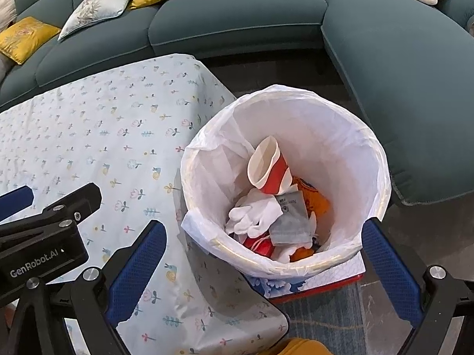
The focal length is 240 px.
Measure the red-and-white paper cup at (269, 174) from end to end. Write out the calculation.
Real size ≈ 8.8 cm
Opposite edges: (257, 147), (278, 194)
Size in the image = √((278 - 257)² + (194 - 147)²) = 51 px
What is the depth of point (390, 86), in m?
0.491
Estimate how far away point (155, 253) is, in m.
0.099
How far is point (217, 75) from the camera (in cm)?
112.4
